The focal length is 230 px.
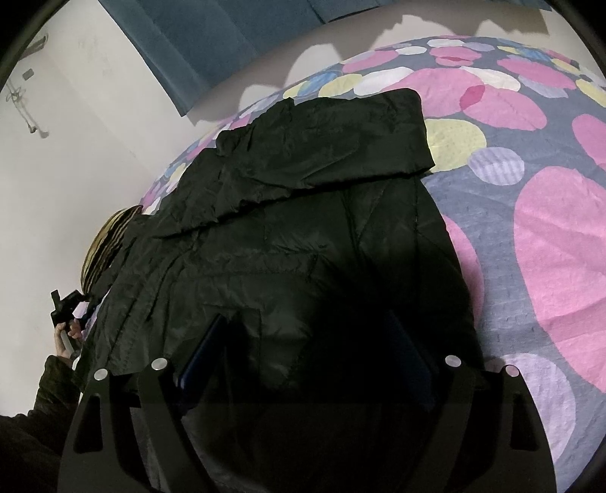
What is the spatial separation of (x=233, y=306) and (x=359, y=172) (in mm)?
134

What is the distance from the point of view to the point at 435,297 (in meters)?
0.10

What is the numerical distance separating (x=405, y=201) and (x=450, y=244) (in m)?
0.04

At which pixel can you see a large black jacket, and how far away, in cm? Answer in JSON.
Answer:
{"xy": [303, 235], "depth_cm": 16.6}

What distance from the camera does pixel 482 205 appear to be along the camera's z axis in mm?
115

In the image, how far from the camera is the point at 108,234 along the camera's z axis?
64.1cm

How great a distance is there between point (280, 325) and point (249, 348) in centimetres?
2.3

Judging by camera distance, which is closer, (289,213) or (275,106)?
(289,213)

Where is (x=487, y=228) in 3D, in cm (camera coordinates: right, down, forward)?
(11.1, -1.8, 10.6)

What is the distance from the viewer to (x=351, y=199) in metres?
0.17

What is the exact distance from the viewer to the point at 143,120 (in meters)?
0.83

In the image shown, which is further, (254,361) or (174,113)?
(174,113)

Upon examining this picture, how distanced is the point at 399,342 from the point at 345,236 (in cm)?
7.9

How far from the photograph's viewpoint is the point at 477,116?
0.508 ft

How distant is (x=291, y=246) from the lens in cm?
16.6

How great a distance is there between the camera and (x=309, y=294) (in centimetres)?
13.0

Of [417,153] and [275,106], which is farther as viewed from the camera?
[275,106]

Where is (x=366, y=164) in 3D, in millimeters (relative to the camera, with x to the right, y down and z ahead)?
(52, -75, 168)
